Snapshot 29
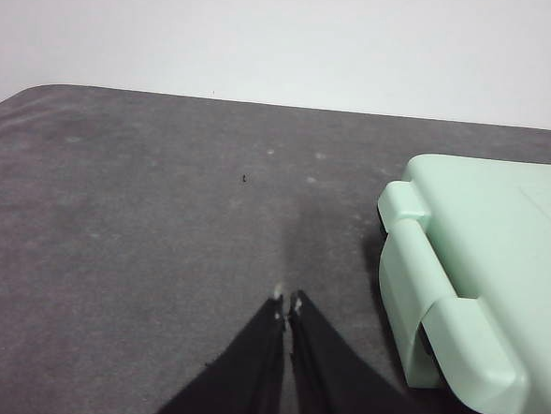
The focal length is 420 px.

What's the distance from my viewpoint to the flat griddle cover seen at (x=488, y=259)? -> 22.3 centimetres
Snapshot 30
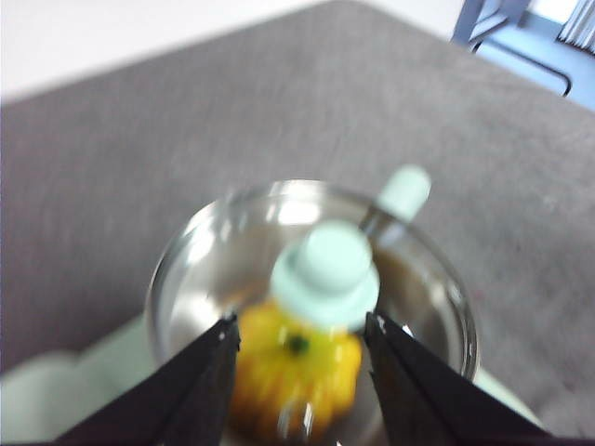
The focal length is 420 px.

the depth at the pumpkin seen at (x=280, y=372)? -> 20.3 centimetres
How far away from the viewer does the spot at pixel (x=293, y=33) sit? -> 68.7 centimetres
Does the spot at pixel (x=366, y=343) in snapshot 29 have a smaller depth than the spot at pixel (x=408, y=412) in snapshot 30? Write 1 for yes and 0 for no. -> 0
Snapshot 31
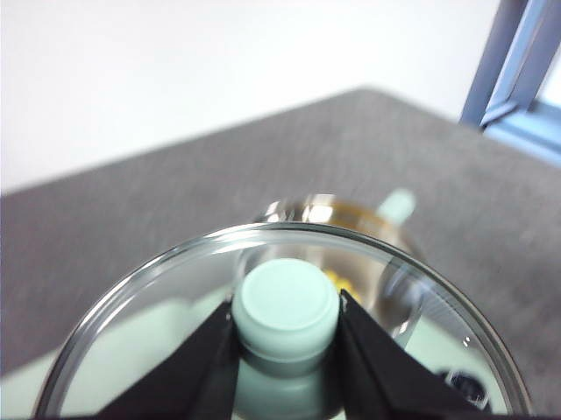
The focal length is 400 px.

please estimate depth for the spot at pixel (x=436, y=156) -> 76.9 centimetres
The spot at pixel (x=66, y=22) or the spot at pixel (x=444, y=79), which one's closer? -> the spot at pixel (x=66, y=22)
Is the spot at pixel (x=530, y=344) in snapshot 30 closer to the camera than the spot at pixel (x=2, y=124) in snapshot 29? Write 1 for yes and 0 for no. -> 1
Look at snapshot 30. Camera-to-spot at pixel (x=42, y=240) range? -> 37.0 centimetres
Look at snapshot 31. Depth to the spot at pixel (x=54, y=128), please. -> 58.0 centimetres
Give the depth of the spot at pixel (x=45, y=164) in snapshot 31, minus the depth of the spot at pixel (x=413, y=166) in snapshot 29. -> 27.2 centimetres
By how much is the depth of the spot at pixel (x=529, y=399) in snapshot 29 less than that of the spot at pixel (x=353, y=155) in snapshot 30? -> 34.1 centimetres
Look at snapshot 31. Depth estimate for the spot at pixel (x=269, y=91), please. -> 82.3 centimetres
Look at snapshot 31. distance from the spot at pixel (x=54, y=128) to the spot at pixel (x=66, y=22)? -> 14.8 centimetres
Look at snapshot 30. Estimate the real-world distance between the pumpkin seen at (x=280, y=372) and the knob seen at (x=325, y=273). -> 6.5 centimetres
